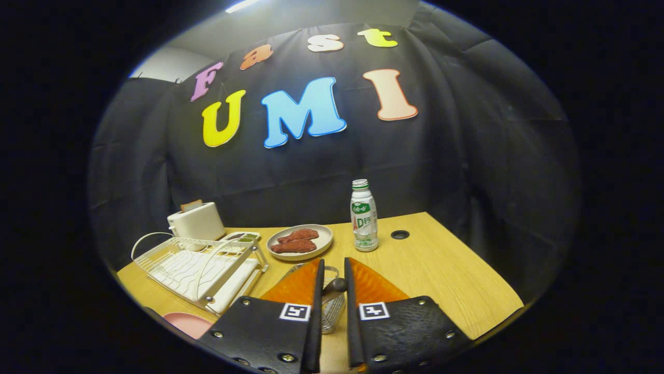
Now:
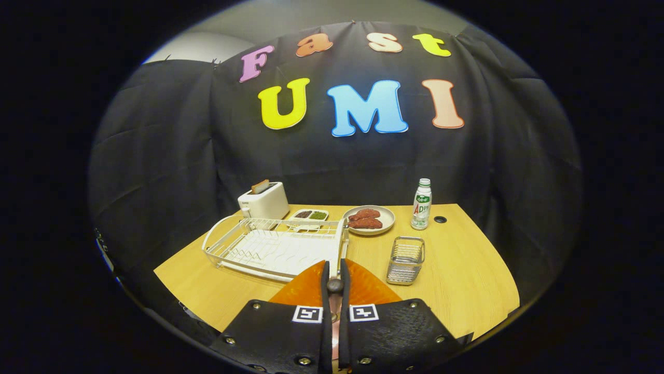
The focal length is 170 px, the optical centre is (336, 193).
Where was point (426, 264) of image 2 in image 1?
hidden
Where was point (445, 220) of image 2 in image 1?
[407, 235]
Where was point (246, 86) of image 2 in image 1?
[195, 105]
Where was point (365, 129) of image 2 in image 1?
[298, 134]
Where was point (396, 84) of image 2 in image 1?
[331, 80]
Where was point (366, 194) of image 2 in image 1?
[307, 211]
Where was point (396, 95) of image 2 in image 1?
[331, 92]
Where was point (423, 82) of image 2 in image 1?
[364, 74]
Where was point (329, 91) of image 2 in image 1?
[263, 100]
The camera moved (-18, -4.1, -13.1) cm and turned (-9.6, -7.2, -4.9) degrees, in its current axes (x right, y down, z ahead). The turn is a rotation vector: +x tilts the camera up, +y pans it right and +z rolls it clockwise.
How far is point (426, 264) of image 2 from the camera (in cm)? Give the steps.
Same point in image 1: hidden, so can't triangulate
Estimated depth ≈ 37.3 cm
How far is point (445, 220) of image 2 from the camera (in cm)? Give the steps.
Same point in image 1: (407, 235)
Lens distortion: too large to triangulate
Estimated depth ≈ 57.3 cm
